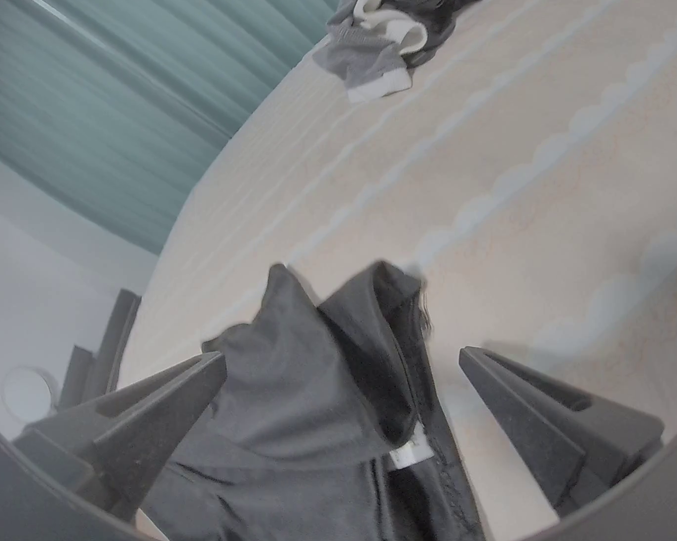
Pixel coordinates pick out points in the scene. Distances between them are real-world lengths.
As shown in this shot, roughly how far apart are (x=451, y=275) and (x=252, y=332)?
16.3 cm

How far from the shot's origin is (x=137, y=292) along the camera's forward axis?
2.103 m

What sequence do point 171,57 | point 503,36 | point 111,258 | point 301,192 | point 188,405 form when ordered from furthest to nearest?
point 111,258 > point 171,57 > point 301,192 > point 503,36 > point 188,405

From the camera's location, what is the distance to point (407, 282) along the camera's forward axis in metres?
0.143

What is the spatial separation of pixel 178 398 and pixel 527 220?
159mm

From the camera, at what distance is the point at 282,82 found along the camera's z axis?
3.023 ft

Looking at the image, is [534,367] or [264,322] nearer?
[534,367]

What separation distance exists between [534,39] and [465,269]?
0.202 meters

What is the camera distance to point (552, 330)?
87mm

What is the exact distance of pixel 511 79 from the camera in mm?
132

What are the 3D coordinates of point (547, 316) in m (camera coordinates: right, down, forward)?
(0.087, 0.022, 0.090)

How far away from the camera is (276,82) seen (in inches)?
49.37

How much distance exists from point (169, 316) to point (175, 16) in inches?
62.34

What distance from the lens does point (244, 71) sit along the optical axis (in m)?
1.173

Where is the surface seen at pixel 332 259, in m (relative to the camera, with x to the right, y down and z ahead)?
(-0.005, -0.009, 0.202)

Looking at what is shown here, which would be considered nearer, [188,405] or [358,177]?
[188,405]

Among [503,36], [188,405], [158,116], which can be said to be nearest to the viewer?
[188,405]

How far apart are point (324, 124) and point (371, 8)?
0.165 m

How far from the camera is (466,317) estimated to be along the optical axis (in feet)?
0.384

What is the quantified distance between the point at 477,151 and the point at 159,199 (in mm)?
2381

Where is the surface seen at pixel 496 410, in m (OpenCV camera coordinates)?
(0.050, 0.047, 0.071)

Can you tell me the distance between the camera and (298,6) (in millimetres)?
907

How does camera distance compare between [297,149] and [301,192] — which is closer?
[301,192]
